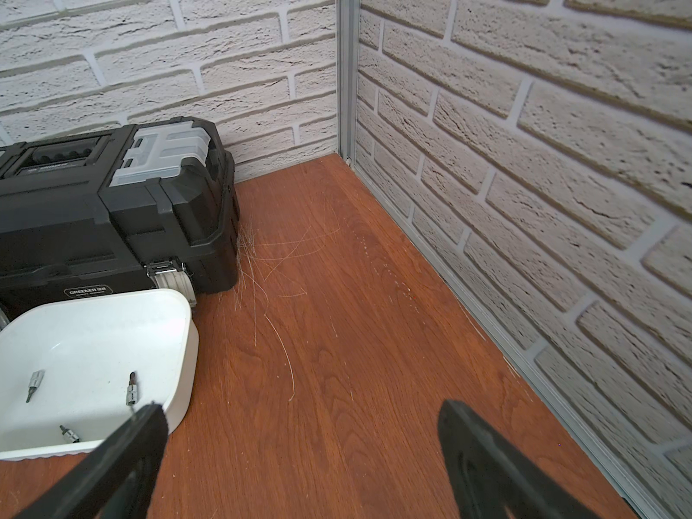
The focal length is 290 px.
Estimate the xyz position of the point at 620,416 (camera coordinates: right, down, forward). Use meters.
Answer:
(0.266, 0.144, 0.332)

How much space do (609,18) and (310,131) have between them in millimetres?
483

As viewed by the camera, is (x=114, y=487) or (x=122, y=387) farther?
(x=122, y=387)

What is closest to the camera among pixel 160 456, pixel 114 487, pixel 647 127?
pixel 114 487

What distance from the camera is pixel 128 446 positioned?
70mm

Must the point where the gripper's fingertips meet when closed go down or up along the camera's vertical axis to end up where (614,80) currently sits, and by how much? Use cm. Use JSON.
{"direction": "up", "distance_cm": 17.1}

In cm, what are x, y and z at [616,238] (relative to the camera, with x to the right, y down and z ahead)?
(22.1, -1.7, 27.7)

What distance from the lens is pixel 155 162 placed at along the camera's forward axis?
312mm

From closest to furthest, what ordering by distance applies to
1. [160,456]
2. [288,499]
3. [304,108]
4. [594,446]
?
[160,456] → [288,499] → [594,446] → [304,108]

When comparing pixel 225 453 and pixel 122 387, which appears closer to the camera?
pixel 225 453

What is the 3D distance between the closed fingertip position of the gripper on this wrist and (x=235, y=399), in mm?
282

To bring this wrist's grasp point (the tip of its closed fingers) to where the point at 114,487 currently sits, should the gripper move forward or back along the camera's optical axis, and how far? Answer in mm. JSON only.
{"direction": "back", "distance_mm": 30}

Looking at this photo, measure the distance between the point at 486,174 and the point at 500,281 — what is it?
0.13 metres

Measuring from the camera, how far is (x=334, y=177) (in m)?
0.59

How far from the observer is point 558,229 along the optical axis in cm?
31.8

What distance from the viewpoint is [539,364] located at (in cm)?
39.9

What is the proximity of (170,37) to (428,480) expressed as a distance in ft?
2.12

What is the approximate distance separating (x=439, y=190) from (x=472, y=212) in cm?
6.7

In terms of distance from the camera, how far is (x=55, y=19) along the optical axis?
350mm

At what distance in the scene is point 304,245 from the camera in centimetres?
47.9

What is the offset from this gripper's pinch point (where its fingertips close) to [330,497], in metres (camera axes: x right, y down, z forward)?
(-0.004, 0.163, 0.188)

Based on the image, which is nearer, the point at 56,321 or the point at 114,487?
the point at 114,487

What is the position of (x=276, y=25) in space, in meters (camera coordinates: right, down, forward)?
(-0.119, -0.369, 0.474)

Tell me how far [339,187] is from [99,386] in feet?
1.55

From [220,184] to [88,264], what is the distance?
0.18m

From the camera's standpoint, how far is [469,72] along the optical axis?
344 millimetres

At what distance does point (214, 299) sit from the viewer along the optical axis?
40.9cm
